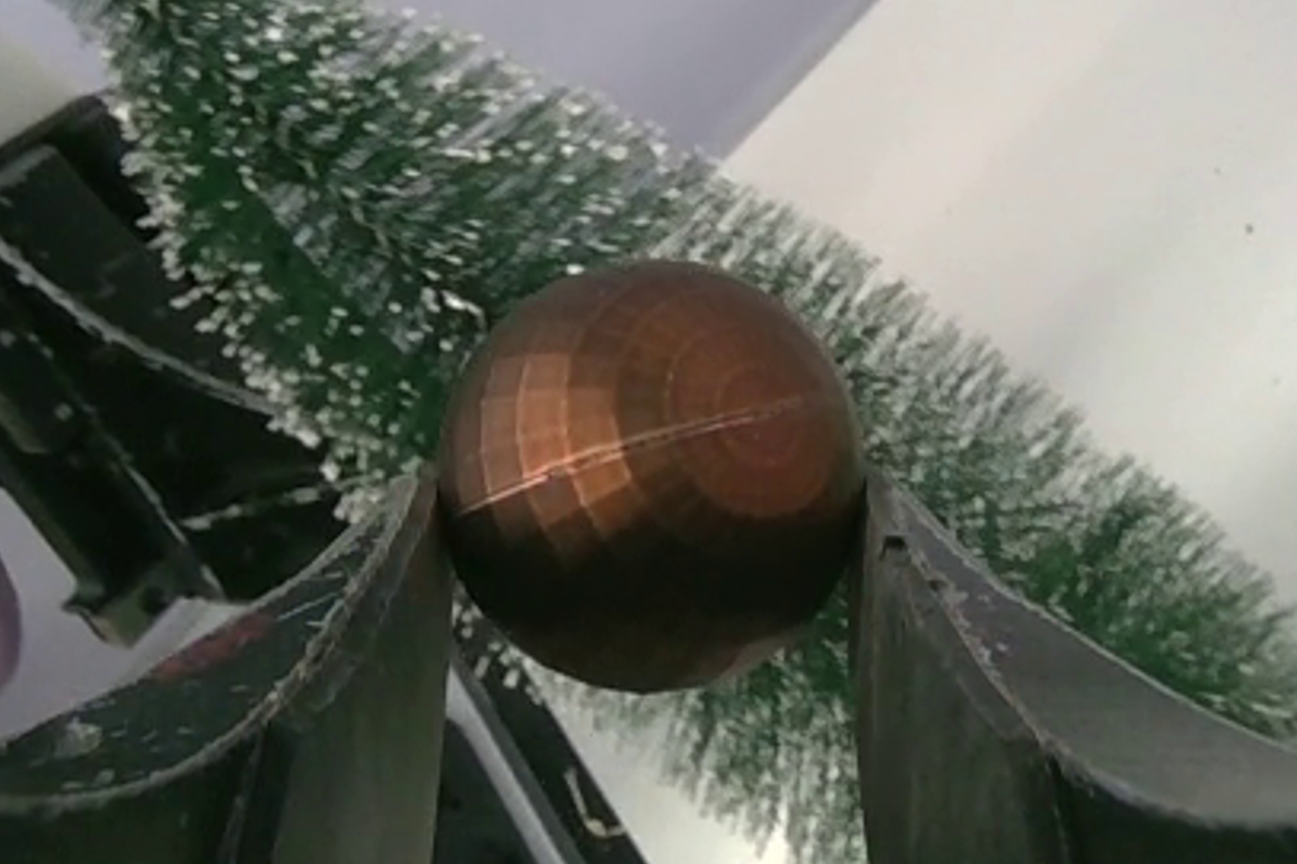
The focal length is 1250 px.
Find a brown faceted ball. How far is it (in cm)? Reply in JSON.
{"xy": [648, 454], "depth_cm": 12.8}
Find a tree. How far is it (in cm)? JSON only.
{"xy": [364, 183], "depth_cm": 18.4}
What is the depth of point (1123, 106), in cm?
57.0
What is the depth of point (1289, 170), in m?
0.507
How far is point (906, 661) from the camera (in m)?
0.106
